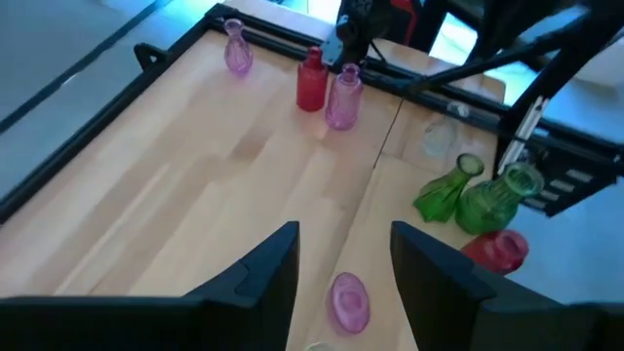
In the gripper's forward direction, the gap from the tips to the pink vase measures 18.9cm.
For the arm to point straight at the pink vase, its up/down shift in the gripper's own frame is 19.6cm down.
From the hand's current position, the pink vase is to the right.
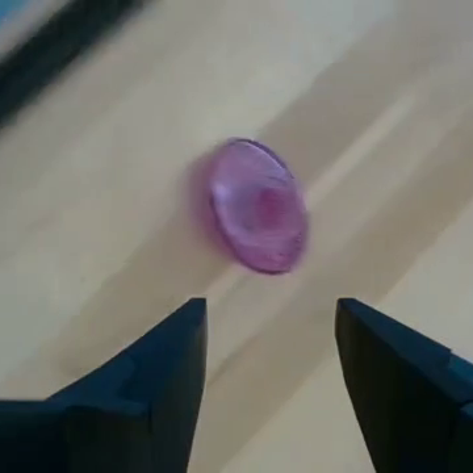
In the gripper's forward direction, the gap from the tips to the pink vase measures 8.3cm.
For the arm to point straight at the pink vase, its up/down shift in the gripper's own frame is 0.6cm up.
